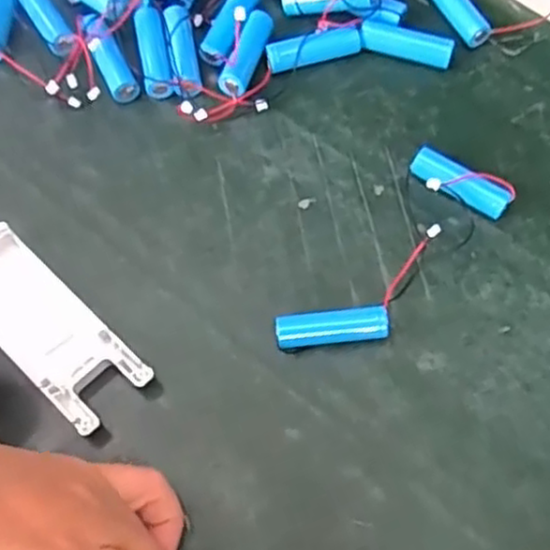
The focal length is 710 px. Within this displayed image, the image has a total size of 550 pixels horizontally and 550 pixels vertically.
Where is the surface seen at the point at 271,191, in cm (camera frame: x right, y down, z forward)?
(-0.1, -4.1, 35.7)

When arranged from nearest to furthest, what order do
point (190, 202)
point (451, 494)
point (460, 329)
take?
point (451, 494) → point (460, 329) → point (190, 202)

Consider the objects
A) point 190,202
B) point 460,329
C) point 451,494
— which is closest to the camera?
point 451,494

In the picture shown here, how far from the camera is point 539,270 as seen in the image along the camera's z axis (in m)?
0.332

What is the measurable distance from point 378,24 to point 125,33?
132mm

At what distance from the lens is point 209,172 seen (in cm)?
36.2

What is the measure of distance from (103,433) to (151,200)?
0.381ft

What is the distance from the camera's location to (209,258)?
342 millimetres

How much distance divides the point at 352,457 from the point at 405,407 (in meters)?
0.033

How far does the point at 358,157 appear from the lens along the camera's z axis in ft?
1.185

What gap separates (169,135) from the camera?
1.220 ft

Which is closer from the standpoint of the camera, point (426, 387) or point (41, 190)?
point (426, 387)

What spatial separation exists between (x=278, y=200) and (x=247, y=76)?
2.64 inches

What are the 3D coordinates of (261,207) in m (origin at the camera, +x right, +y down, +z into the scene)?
(-0.006, -0.032, 0.353)

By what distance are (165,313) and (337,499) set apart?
0.380ft

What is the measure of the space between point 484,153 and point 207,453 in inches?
8.01

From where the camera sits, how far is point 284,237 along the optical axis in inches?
13.58

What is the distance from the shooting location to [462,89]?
380mm

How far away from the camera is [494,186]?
33.4cm

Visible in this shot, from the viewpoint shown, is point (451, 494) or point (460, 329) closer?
point (451, 494)

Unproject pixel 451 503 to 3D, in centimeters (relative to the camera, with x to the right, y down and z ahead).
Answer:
(7.4, 9.6, 28.9)

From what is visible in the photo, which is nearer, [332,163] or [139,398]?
[139,398]

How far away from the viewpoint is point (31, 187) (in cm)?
36.1
